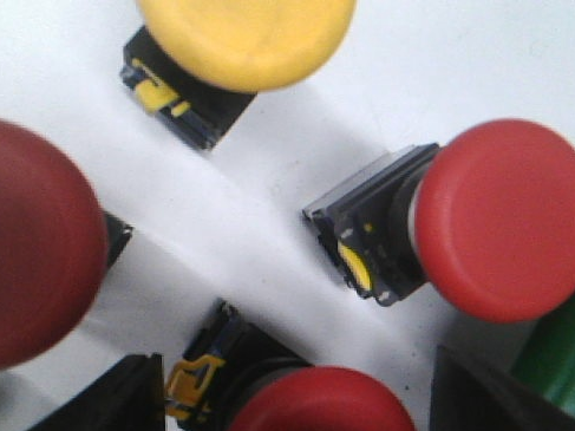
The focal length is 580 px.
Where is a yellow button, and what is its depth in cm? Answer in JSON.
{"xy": [244, 46], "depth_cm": 9.4}
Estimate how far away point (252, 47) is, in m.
0.095
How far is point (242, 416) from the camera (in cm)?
9.9
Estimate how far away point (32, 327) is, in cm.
8.7
